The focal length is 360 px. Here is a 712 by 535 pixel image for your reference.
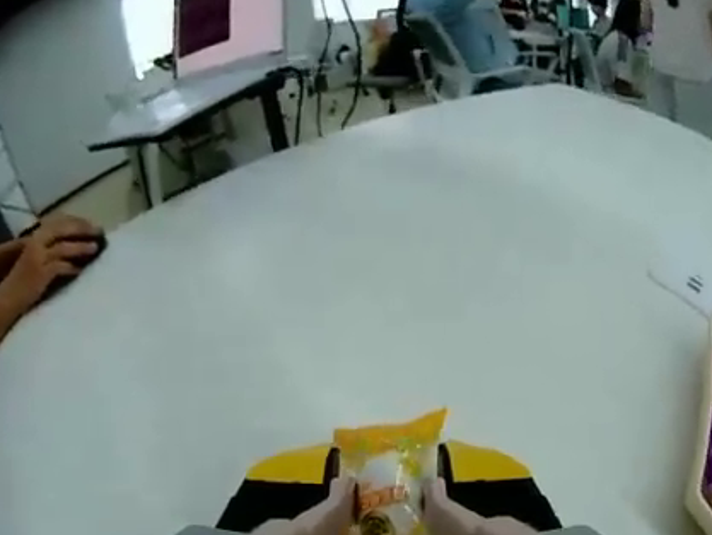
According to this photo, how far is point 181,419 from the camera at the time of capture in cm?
18.1

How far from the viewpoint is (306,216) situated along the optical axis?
332 millimetres

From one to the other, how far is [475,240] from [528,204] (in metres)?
0.079

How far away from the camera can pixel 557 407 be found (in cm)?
15.3

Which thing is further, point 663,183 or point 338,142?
point 338,142

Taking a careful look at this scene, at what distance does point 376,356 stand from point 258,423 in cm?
7.6

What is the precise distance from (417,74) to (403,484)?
2321mm

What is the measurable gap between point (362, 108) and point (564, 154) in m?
3.103

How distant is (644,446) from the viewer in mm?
121

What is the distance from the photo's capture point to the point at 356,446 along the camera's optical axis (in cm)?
12.2

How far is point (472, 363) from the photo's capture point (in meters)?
0.185

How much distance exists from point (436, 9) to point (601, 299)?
1.460 metres

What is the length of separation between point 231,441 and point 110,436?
0.093 metres

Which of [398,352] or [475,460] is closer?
[475,460]

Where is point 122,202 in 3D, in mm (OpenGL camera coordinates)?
(-2070, 578, -2671)

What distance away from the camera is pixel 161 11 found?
2.889 m

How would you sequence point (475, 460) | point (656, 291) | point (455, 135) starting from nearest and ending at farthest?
point (475, 460) < point (656, 291) < point (455, 135)

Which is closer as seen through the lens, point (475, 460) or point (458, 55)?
point (475, 460)

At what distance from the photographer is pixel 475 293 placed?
22.5 centimetres

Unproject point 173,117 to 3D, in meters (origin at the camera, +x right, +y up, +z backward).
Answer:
(-0.238, 0.193, -0.395)

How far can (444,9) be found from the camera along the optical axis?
116.5 centimetres

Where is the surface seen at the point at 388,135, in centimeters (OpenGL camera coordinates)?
(4.2, 18.2, -47.5)

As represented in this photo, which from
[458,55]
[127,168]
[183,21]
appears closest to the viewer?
[183,21]
